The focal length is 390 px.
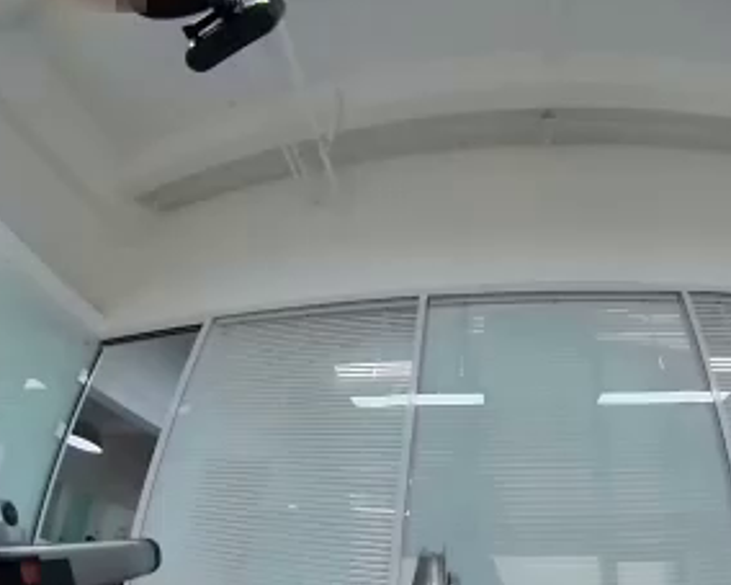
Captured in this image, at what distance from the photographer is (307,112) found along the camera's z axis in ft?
7.685

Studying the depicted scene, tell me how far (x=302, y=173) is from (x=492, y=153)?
3.864ft

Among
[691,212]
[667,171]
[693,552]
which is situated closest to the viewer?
[693,552]

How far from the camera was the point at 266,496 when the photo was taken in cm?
131.3

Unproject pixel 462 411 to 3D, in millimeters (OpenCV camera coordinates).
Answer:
(336, 409, 1298)

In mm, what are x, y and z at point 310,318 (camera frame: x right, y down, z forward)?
(-260, 115, 1876)

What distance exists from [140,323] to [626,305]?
103.77 inches

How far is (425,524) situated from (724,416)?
1123 millimetres

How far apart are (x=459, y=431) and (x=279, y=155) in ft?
7.387

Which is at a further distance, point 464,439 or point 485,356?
point 485,356

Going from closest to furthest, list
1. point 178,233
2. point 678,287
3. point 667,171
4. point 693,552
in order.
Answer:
point 693,552 → point 678,287 → point 667,171 → point 178,233

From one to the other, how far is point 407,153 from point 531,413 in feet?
6.416

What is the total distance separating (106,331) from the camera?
2.480 m

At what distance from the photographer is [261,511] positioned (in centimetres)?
127.5

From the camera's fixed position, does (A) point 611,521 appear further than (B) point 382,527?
No

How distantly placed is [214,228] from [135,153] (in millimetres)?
868

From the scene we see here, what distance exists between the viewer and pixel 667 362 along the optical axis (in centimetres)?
115.7

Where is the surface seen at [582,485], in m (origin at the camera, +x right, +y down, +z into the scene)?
(0.669, 0.574, 0.968)

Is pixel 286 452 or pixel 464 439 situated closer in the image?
pixel 464 439

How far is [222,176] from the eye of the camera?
2969 mm

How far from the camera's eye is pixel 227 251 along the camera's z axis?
8.307 ft

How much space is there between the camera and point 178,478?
4.940 feet

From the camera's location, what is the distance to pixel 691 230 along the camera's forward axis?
1.574m
